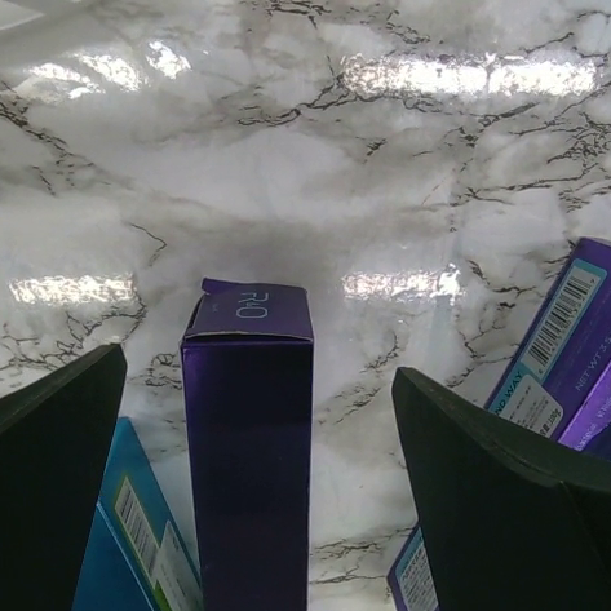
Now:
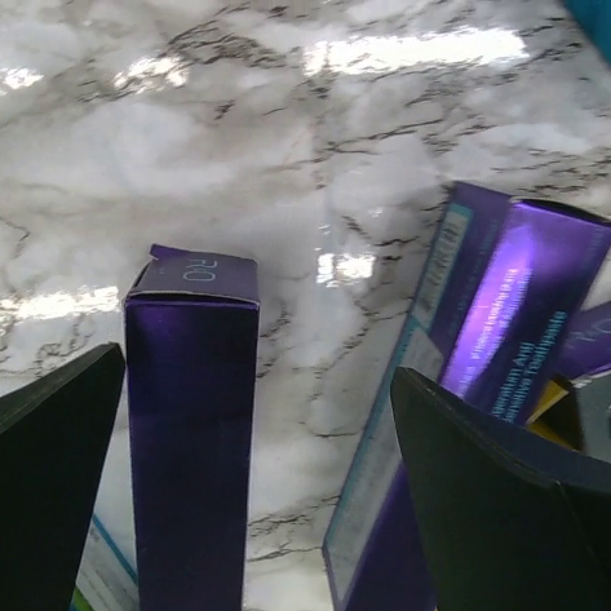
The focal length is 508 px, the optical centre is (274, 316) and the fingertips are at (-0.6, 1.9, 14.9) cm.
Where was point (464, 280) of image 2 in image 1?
[597, 339]
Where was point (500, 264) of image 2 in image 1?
out of view
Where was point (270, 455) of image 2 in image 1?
[354, 482]
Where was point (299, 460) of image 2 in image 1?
[381, 489]
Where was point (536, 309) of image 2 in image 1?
out of view
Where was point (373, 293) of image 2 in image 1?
[483, 337]
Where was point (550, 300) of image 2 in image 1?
out of view
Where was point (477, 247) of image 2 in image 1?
out of view
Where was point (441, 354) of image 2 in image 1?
[561, 407]
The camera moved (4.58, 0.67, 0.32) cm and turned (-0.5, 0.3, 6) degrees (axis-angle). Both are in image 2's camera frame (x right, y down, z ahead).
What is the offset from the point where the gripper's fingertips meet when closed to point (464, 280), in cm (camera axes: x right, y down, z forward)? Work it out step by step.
Match in image 1: (597, 339)
Lens distortion: small
With the camera's turn undone = (597, 339) rotated by (0.5, -0.3, -6) degrees = (594, 301)
Shift in x = 594 - 464 = 130 px
Pixels from centre = 594 - 274 = 320 px
Depth = (focal length · move right - pixels from centre · move ahead) / shift = (508 · 4.58 - 320 · 0.32) / 130 = (2326.64 - 102.4) / 130 = 2224.24 / 130 = 17.1 cm
Right of the camera = (x - centre x) · depth / focal length = (464 - 274) · 17.1 / 508 = 6.4 cm
Down from the camera = (y - centre y) · depth / focal length = (280 - 316) · 17.1 / 508 = -1.2 cm
Offset = (right, down, depth) - fingertips = (6.4, -1.2, 17.1) - (-0.6, 1.9, 14.9) = (7.0, -3.1, 2.2) cm
Would closing now pinch that exact spot? no
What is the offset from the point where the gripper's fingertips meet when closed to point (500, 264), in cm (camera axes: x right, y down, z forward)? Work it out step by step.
Match in image 1: out of view, so can't triangulate
Estimated depth ≈ 15.6 cm
Right of the camera = (x - centre x) · depth / focal length = (500 - 274) · 15.6 / 508 = 6.9 cm
Down from the camera = (y - centre y) · depth / focal length = (264 - 316) · 15.6 / 508 = -1.6 cm
Offset = (right, down, depth) - fingertips = (6.9, -1.6, 15.6) - (-0.6, 1.9, 14.9) = (7.5, -3.5, 0.7) cm
Would closing now pinch that exact spot? no
